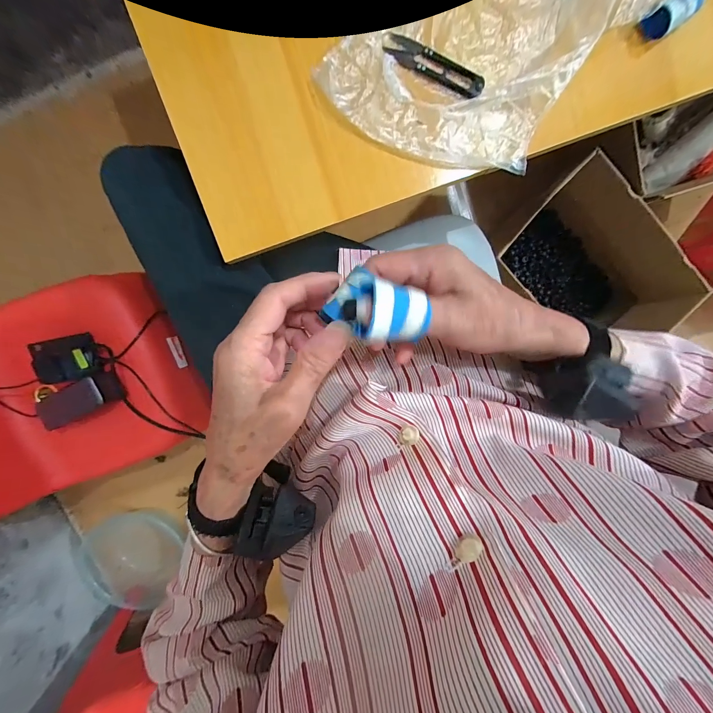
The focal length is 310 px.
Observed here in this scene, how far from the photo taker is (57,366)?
0.500 m

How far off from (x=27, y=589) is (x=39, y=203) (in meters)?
0.980

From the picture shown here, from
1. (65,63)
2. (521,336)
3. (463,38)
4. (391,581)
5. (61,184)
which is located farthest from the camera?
(61,184)

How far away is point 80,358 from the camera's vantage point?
51.4cm

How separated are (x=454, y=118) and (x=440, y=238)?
0.500 feet

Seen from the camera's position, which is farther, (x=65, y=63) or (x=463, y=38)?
(x=65, y=63)

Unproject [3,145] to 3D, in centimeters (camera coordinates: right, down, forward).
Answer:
(-87.4, -52.4, 77.3)

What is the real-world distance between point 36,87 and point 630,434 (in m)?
1.300

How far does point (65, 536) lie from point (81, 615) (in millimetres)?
210

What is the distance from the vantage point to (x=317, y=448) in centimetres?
22.8

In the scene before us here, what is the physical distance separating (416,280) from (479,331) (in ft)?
0.159

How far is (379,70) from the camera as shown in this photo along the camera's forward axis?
30.6cm

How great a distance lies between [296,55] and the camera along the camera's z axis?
307mm

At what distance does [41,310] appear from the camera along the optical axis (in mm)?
533

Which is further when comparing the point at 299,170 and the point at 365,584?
the point at 299,170

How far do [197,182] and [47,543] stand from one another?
1.056 m

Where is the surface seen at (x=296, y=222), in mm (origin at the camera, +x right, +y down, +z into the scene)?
(-63, -142, 332)

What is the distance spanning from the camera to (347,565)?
0.172 metres

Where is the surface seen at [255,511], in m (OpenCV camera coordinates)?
(-0.067, 0.102, 0.206)

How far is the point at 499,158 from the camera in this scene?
31.6 cm

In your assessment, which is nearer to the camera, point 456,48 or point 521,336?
point 521,336

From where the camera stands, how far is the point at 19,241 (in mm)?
842

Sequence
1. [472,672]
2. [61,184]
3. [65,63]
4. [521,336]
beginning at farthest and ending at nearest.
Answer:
[61,184]
[65,63]
[521,336]
[472,672]
